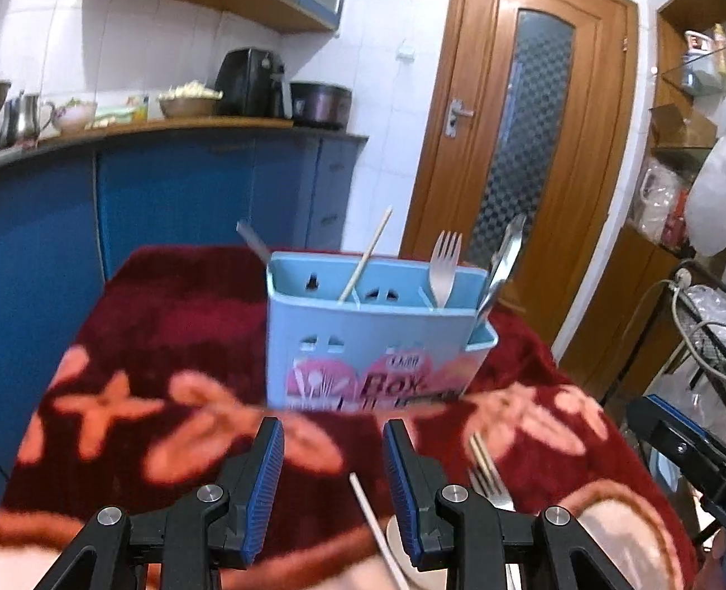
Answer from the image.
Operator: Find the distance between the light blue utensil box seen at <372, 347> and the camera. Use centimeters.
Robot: It's roughly 23.5 cm from the lens.
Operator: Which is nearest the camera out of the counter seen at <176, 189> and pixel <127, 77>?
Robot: The counter seen at <176, 189> is closer to the camera.
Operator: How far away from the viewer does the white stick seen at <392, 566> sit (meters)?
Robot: 0.153 m from the camera.
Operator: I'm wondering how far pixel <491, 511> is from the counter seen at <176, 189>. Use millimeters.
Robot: Just about 763 mm.
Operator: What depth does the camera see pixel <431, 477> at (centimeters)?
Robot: It's about 8.2 cm away.
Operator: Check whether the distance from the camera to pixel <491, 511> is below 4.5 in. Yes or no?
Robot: Yes.
